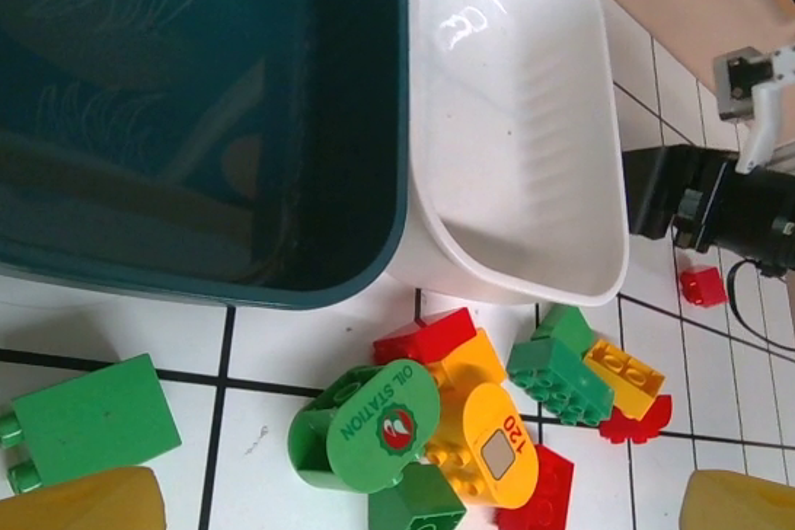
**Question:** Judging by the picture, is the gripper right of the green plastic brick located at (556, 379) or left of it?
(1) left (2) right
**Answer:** (1) left

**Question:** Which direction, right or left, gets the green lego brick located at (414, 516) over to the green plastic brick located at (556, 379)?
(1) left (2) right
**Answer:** (2) right

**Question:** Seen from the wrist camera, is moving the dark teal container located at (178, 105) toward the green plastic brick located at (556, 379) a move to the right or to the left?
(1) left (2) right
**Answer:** (2) right

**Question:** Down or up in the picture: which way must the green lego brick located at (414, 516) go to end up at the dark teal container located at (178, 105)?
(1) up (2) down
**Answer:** (1) up

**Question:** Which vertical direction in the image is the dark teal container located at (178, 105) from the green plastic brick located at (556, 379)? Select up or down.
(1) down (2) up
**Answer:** (2) up

